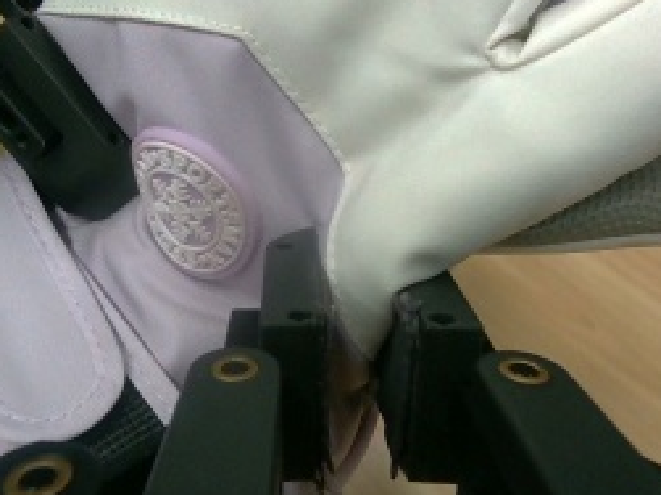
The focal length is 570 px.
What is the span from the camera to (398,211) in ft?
0.255

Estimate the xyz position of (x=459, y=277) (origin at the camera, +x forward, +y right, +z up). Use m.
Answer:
(0.315, 0.069, -0.016)

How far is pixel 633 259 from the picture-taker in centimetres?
34.2

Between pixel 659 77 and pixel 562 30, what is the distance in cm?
1.2

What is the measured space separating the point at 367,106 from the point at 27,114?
2.51 inches

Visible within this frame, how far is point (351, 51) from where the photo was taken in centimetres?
8.0

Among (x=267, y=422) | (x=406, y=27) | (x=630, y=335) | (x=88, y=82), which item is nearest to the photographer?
(x=267, y=422)

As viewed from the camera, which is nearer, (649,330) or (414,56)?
(414,56)

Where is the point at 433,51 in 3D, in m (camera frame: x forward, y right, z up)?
(0.076, 0.013, 0.026)

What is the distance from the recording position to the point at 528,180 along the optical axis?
0.236ft

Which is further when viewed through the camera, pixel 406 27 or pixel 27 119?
pixel 27 119

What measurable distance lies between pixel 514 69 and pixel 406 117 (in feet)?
0.049

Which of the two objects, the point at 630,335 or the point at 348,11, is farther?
the point at 630,335

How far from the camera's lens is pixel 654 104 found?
67 millimetres

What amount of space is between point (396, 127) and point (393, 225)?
0.54 inches

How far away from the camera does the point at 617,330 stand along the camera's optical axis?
302 millimetres

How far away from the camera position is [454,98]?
7.6 cm

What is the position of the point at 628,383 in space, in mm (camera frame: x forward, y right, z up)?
(280, 140, -64)

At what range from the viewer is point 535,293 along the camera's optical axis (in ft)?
1.029

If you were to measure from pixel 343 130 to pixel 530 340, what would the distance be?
0.237m

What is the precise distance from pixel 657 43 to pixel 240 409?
60 millimetres

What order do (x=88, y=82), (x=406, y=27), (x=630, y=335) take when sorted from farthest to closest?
(x=630, y=335) → (x=88, y=82) → (x=406, y=27)

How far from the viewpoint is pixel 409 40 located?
0.253 feet
